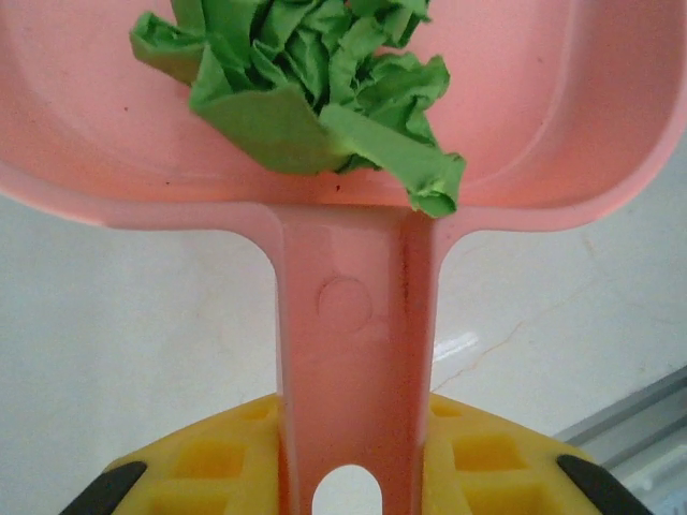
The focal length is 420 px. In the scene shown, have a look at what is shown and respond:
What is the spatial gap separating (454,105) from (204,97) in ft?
0.200

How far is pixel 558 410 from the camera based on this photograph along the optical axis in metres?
0.299

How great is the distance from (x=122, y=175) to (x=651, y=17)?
0.120m

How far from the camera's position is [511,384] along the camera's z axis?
287mm

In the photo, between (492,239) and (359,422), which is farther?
(492,239)

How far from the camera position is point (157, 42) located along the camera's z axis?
8.4 centimetres

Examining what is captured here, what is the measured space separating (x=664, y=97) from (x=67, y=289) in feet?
0.804

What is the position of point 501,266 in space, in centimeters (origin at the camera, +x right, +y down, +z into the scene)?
(10.7, 0.7, 28.5)

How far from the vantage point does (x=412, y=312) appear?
0.235ft

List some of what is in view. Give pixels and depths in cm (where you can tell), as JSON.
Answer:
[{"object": "dustpan", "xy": [107, 161], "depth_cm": 8.9}, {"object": "paper scrap", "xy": [311, 86]}]

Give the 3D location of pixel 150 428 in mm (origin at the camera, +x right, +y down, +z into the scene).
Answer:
(-102, 91, 222)

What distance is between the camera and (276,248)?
6.4cm

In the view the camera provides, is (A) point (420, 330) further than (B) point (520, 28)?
No

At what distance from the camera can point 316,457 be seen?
7.3cm

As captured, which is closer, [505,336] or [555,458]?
[555,458]

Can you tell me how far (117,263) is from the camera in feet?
0.713

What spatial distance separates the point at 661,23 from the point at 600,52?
13 millimetres

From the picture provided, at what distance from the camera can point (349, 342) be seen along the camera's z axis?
7.2cm
